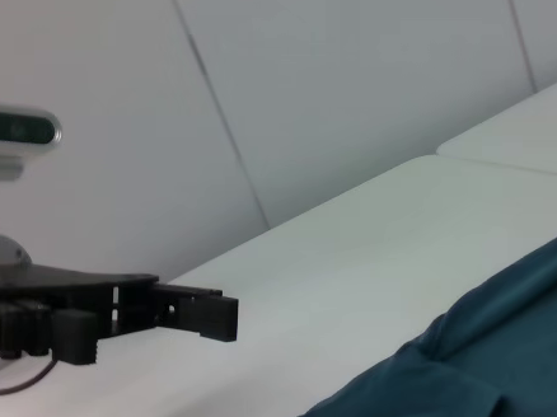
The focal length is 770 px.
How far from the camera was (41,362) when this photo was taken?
30.54 inches

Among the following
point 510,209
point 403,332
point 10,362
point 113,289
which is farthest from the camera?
point 10,362

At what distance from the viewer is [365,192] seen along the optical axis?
86.1 cm

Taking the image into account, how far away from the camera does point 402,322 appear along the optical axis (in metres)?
0.558

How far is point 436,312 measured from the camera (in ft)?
1.806

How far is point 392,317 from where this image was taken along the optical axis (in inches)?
22.52

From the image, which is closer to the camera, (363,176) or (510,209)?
(510,209)

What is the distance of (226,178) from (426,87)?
0.908ft

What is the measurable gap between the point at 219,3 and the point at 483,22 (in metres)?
0.343

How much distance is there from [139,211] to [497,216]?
0.398 m

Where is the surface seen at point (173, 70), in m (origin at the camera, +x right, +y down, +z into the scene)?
(-0.113, -0.149, 0.838)

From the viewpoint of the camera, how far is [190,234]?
34.93 inches

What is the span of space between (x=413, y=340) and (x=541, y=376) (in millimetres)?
91

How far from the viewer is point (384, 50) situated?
0.918 metres

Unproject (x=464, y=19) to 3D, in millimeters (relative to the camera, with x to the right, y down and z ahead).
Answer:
(233, -236, 946)

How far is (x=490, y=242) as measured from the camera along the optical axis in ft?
2.032

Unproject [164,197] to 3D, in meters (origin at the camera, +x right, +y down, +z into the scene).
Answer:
(-0.126, -0.012, 0.868)

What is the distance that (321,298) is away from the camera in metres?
0.653

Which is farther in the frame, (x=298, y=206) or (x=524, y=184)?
(x=298, y=206)

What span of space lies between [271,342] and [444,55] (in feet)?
1.619

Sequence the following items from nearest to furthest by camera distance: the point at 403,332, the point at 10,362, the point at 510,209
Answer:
the point at 403,332 < the point at 510,209 < the point at 10,362

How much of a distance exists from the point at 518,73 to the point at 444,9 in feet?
0.456

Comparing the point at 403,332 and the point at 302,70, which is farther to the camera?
the point at 302,70
